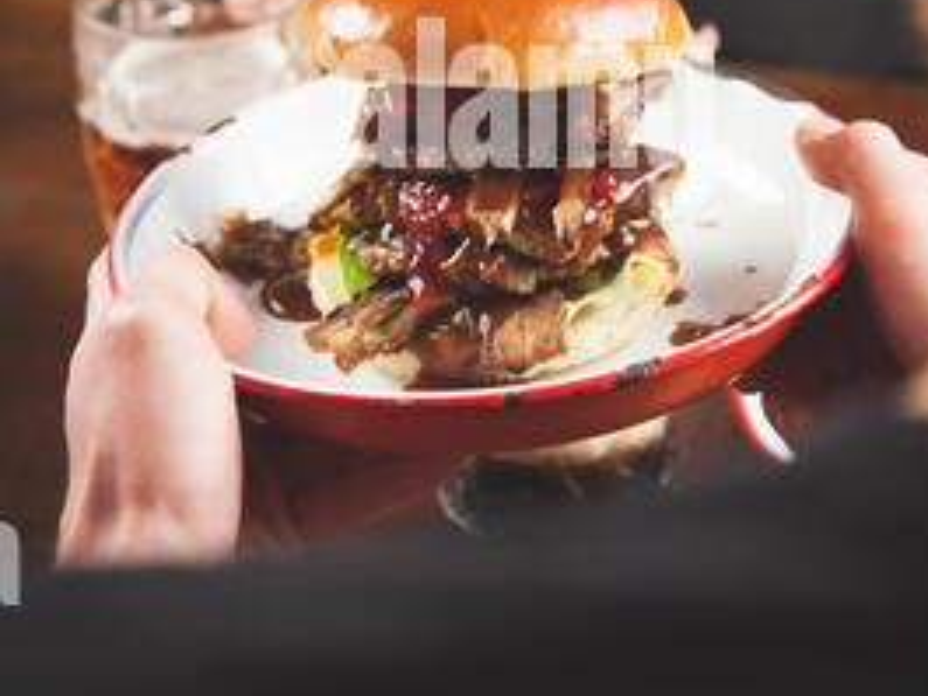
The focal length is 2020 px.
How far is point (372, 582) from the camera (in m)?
0.347
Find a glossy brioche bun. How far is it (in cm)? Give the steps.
Pixel: (499, 19)
Endpoints: (306, 19), (688, 22)
Apparent size = √((688 − 306)² + (22 − 19)²) = 382 px
Physical size ≈ 11.1 cm
Depth = focal length × physical size / apparent size = 2020 × 11.1 / 382 = 58.7 cm
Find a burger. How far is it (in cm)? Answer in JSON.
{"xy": [485, 166], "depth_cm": 65.4}
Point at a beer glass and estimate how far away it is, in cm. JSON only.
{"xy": [176, 54], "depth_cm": 72.4}
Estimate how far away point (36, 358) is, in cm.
63.8
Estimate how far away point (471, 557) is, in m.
0.348
